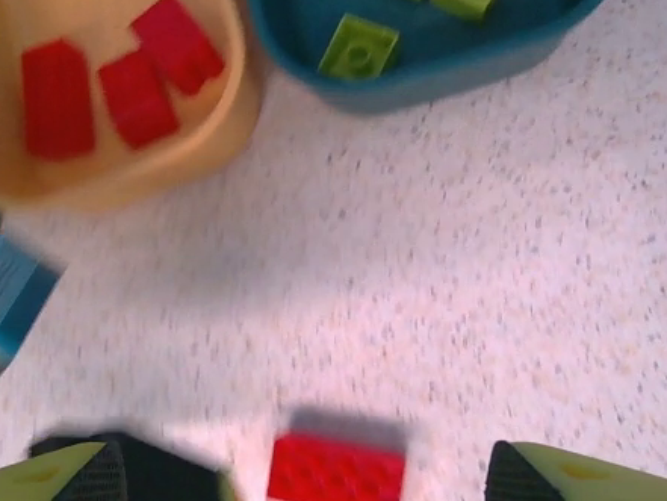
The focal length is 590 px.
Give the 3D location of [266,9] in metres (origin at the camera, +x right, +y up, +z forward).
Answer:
(-0.032, 0.115, 0.281)

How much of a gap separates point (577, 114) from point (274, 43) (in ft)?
0.513

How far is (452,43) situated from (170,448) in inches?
10.03

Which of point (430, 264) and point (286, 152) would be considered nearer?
point (430, 264)

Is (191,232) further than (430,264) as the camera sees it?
Yes

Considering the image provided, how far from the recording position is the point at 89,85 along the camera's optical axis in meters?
0.351

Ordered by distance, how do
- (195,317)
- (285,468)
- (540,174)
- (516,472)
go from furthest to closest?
(195,317)
(540,174)
(285,468)
(516,472)

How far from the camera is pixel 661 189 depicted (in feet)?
0.966

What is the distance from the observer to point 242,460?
31.0 cm

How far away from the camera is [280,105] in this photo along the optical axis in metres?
0.335

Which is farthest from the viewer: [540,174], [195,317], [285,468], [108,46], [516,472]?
[108,46]

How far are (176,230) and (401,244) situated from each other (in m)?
0.128

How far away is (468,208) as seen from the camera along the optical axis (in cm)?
30.9

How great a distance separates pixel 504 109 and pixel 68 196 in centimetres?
22.3

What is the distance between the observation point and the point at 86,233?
0.345 metres

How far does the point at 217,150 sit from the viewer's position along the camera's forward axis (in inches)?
11.77

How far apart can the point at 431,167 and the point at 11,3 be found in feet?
0.950

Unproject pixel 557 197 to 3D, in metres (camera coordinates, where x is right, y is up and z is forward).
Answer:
(0.111, 0.026, 0.302)

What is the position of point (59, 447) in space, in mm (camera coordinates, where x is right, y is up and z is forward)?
(-64, -46, 135)

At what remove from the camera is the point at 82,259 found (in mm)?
343

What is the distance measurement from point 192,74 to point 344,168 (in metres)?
0.099

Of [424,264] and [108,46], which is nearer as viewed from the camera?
[424,264]

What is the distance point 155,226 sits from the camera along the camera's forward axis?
33.8 centimetres
